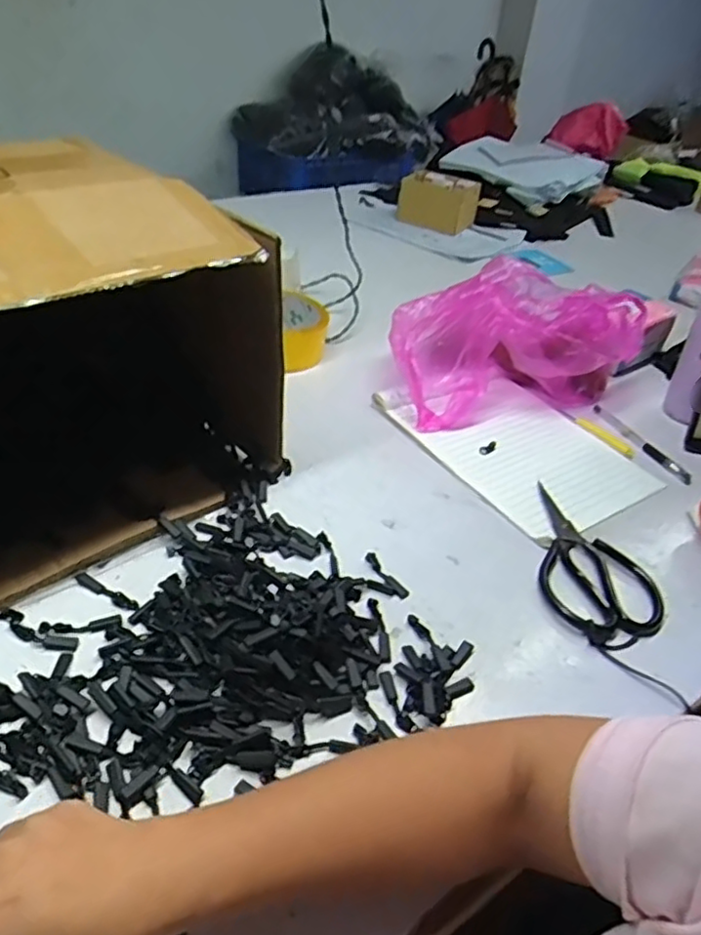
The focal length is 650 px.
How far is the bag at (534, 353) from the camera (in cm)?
78.2
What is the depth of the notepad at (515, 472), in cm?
71.9
